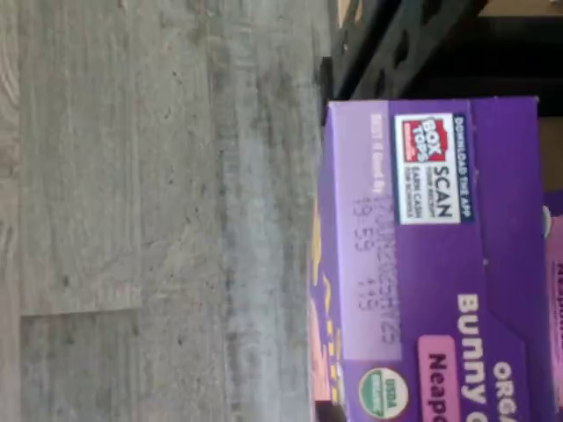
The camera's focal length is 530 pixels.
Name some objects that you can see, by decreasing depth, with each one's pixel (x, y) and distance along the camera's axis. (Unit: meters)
- black metal shelf: [492, 56]; 0.298 m
- black metal shelf: [380, 47]; 0.253 m

